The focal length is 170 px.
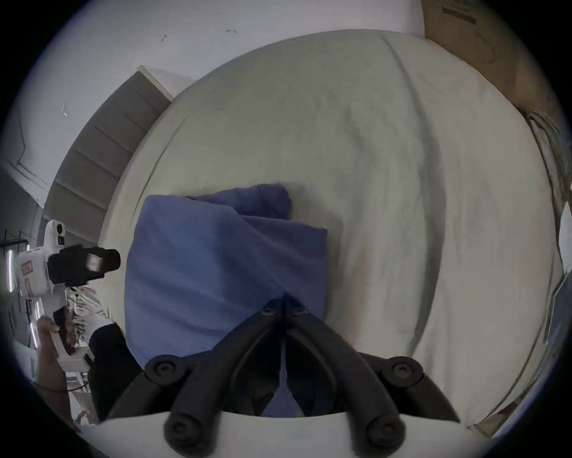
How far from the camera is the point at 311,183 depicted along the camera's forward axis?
0.451 ft

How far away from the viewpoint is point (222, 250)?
0.12m

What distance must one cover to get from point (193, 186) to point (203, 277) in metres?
0.13

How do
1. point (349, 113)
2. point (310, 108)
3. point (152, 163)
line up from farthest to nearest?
point (152, 163) → point (310, 108) → point (349, 113)

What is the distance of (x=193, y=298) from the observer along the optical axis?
0.14 m

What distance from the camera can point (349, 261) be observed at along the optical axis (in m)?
0.11

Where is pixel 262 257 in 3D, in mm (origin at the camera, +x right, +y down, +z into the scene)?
(-16, 20, 116)

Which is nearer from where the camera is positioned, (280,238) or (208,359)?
(208,359)

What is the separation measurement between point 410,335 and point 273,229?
0.12m

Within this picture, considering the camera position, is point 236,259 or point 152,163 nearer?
point 236,259

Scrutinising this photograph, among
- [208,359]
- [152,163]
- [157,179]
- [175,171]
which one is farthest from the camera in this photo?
[152,163]

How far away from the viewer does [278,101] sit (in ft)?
0.66

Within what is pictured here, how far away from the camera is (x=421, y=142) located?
0.11 meters

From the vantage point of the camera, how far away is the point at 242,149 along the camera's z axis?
18.5cm

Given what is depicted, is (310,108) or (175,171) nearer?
(310,108)

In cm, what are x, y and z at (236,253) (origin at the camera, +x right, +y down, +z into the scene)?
(-3.7, 1.8, 12.2)

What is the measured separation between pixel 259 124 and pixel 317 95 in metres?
0.09

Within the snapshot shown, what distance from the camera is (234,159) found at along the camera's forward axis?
0.18 m

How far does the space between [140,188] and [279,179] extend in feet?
1.19

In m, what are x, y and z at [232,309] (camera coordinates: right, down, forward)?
(-0.043, 0.064, 0.122)

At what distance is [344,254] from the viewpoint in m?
0.11

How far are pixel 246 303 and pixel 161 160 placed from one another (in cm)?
36.6

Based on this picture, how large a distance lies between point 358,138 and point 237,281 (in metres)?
0.17
